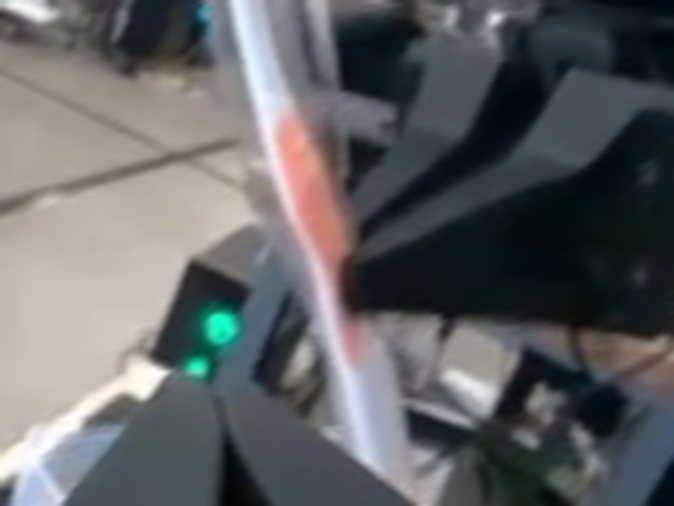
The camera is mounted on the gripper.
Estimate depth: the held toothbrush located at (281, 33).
193 millimeters
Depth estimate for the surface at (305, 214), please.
218 millimeters
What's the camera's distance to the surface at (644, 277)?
263 millimeters
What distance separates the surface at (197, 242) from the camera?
4148 millimeters
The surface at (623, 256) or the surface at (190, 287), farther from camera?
the surface at (190, 287)
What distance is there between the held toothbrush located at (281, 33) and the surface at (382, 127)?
123 millimeters
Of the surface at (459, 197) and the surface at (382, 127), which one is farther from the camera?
the surface at (382, 127)
